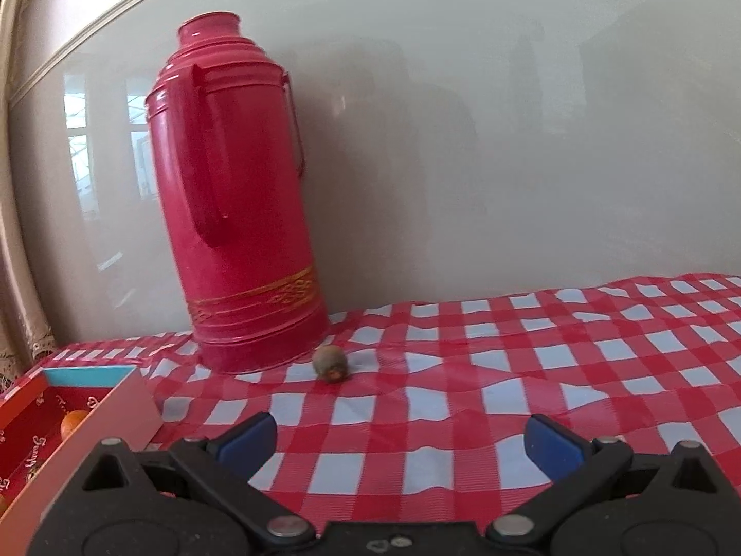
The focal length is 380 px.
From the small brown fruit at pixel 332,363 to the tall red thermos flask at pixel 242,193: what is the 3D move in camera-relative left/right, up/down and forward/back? left 0.079 metres, up 0.142 metres and back 0.012 metres
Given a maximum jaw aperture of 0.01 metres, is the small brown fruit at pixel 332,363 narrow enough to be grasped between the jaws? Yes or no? no
